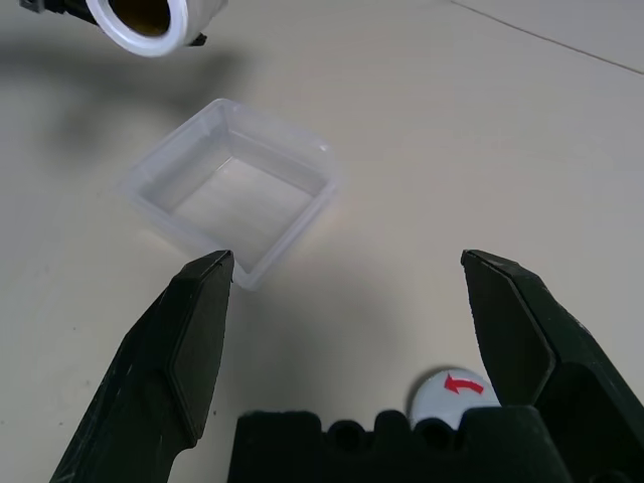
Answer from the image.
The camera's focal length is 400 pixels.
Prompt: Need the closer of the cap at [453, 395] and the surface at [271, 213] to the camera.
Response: the cap at [453, 395]

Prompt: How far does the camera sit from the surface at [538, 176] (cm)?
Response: about 28.3 centimetres

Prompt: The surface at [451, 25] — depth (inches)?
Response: about 16.3 inches

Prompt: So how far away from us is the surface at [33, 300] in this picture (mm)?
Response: about 240 millimetres

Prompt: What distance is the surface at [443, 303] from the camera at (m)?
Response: about 0.229 metres

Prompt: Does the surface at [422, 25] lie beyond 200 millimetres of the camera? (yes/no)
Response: yes

